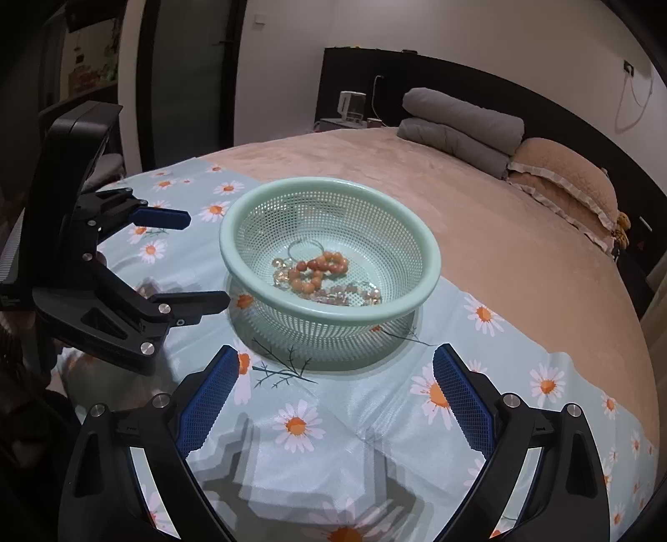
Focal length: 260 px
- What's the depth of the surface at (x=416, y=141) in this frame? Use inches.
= 44.4
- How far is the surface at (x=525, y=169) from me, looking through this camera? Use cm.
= 88.6
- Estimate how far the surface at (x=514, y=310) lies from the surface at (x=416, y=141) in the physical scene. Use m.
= 1.126
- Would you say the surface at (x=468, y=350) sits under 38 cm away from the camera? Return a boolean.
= True
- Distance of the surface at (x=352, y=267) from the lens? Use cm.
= 30.8
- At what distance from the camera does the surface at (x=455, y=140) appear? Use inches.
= 39.7
